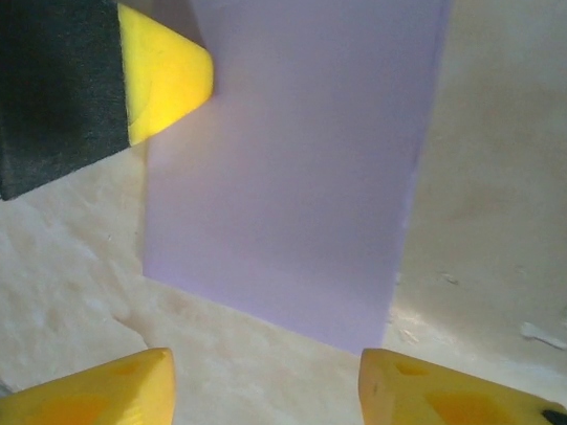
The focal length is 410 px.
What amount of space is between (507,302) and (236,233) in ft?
0.277

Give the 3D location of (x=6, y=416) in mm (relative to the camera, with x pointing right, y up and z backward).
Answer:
(-43, -32, -61)

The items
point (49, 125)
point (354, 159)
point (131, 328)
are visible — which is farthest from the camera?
point (131, 328)

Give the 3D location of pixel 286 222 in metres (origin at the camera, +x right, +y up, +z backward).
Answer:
(0.001, -0.003, -0.135)

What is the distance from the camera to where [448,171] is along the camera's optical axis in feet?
0.360

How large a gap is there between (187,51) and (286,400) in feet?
0.401

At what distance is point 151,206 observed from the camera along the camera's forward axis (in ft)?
0.531

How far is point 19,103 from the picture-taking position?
0.308 ft

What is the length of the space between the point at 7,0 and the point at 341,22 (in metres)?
0.082

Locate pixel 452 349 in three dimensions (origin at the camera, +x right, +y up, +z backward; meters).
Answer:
(0.048, -0.039, -0.118)

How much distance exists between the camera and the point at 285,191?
13.3 cm

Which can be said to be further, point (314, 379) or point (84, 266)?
point (84, 266)

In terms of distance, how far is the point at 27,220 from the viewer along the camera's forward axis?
0.203 metres

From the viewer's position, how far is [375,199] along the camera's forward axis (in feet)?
0.394

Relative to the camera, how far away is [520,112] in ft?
0.329

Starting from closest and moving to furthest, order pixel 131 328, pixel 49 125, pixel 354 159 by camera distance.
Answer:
pixel 49 125, pixel 354 159, pixel 131 328

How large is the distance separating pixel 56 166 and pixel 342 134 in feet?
0.257

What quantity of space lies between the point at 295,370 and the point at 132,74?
108 mm

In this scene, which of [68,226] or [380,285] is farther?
[68,226]

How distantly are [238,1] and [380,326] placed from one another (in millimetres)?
110

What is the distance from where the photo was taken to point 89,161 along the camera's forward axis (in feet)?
0.348

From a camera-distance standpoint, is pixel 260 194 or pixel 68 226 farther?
pixel 68 226

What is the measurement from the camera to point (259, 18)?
126 mm
